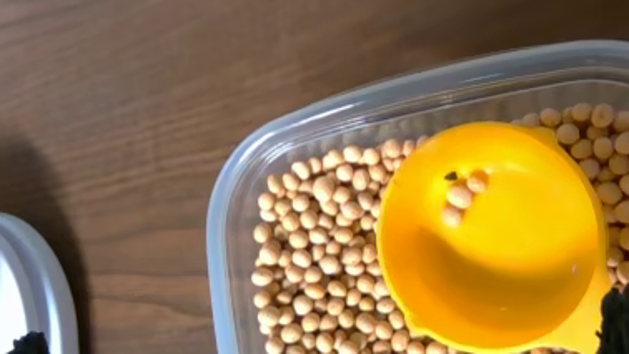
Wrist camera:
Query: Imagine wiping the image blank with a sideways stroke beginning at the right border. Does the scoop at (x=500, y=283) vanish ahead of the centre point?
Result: yes
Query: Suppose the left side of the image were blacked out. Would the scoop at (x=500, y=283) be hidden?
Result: no
